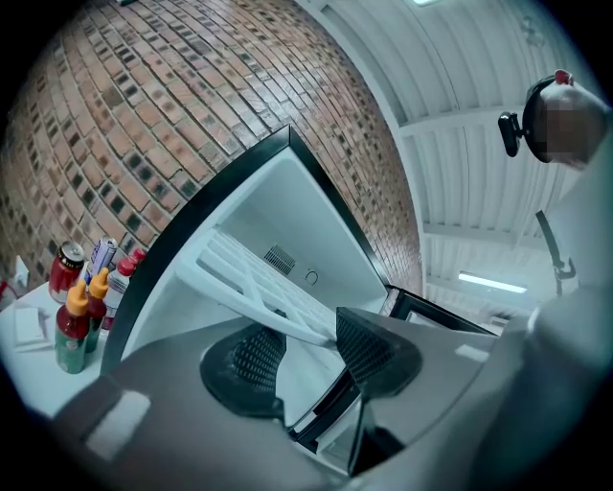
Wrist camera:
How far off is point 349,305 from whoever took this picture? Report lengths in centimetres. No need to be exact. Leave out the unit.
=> 36
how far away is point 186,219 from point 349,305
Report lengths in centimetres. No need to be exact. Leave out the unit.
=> 39
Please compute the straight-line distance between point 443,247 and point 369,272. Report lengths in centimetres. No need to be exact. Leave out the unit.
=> 283
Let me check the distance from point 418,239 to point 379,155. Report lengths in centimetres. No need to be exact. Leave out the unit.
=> 134
